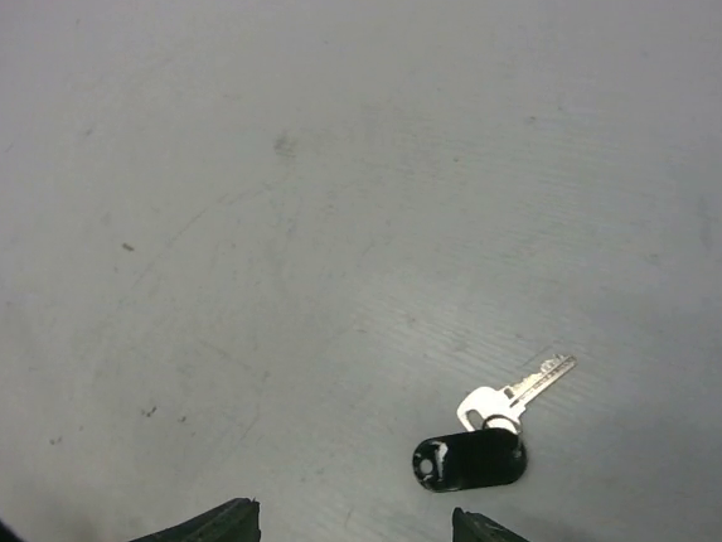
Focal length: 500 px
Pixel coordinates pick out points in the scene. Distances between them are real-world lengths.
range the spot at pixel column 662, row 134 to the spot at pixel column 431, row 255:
0.10 meters
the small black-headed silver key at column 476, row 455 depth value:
0.19 meters
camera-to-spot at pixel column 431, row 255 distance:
0.23 meters
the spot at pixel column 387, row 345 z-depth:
0.23 meters
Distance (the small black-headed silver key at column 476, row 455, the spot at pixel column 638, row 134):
0.14 meters
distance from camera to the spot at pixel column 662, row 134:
0.19 meters
